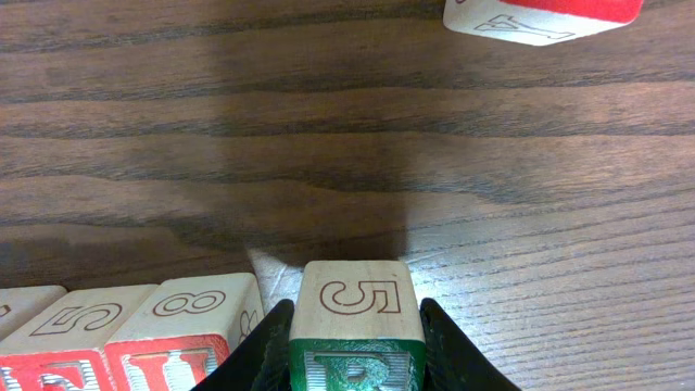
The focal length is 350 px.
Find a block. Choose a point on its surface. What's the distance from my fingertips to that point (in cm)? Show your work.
Where the fingertips would meet: at (346, 320), depth ≈ 9.5 cm
Block: at (355, 330), depth ≈ 7.5 cm
Forward = object depth - fingertip depth = 7.5 - 9.5 = -2.0 cm
Right of the fingertips ≈ 0.2 cm
Down from the fingertips ≈ -0.5 cm
Straight-line distance = √(forward² + right² + down²) = √((-2.0)² + 0.2² + (-0.5)²) = 2.1 cm
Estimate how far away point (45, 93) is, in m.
0.095
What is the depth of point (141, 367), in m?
0.085
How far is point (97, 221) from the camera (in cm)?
10.6
